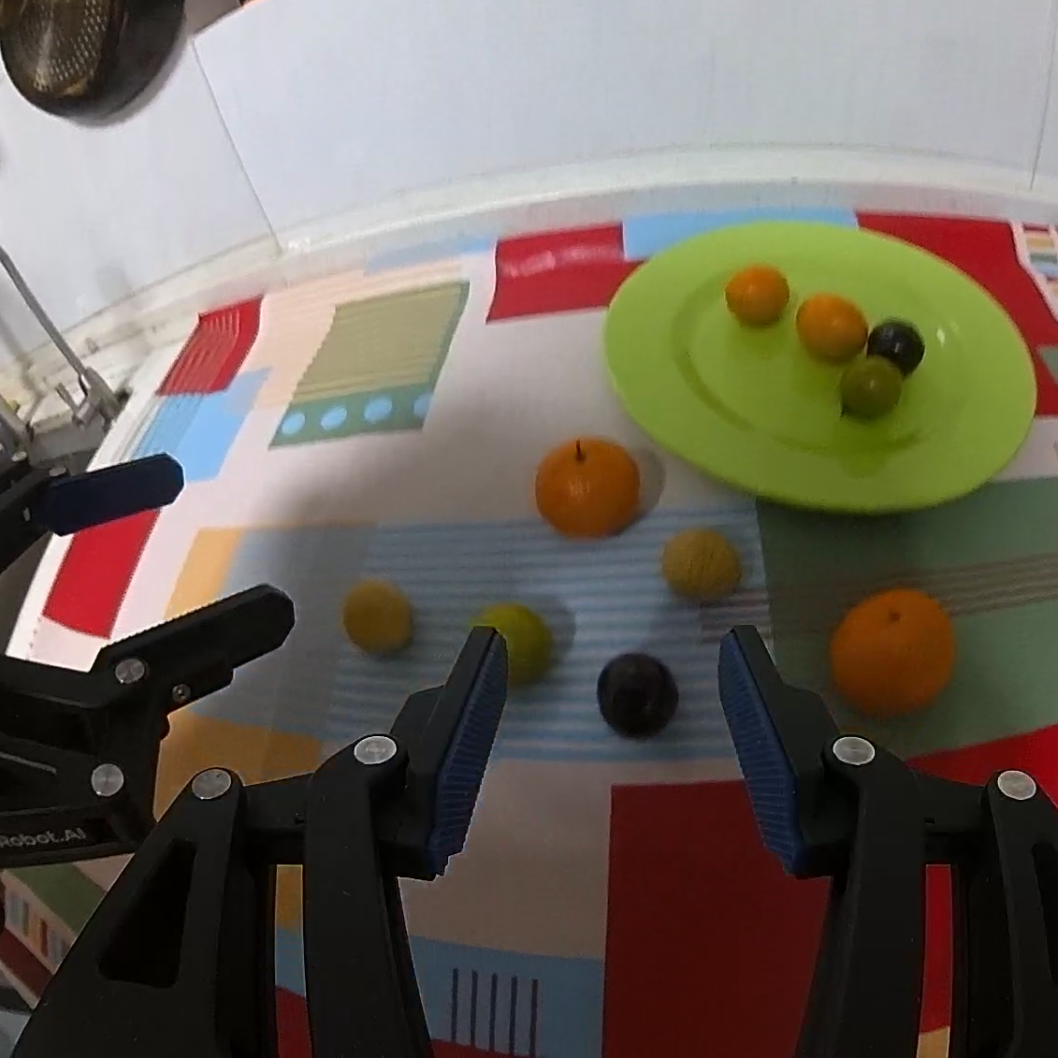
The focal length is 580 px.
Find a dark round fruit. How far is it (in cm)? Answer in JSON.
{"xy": [638, 692], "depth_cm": 16.5}
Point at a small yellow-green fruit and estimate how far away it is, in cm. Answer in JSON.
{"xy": [700, 561], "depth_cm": 19.1}
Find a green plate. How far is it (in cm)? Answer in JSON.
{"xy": [731, 397], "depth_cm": 25.7}
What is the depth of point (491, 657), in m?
0.110
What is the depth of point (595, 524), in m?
0.210
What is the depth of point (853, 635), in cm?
16.0
